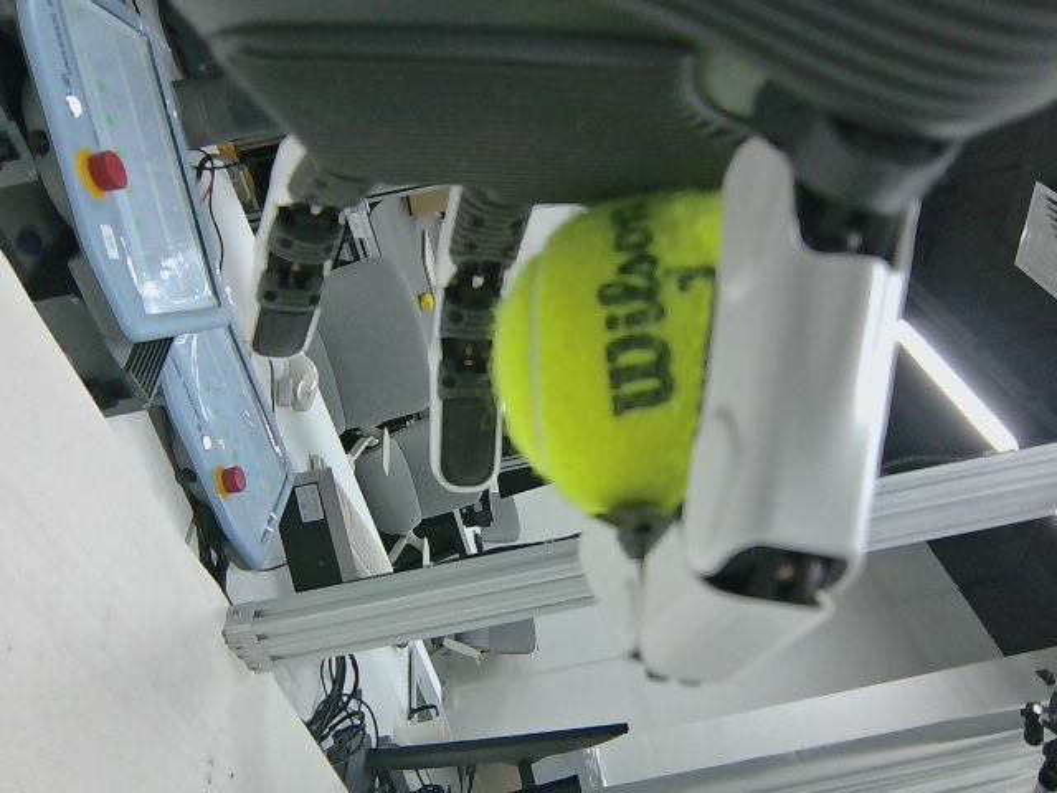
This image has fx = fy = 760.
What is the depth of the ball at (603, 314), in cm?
11.2
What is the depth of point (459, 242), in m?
0.188
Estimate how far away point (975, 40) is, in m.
0.059
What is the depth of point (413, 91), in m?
0.087
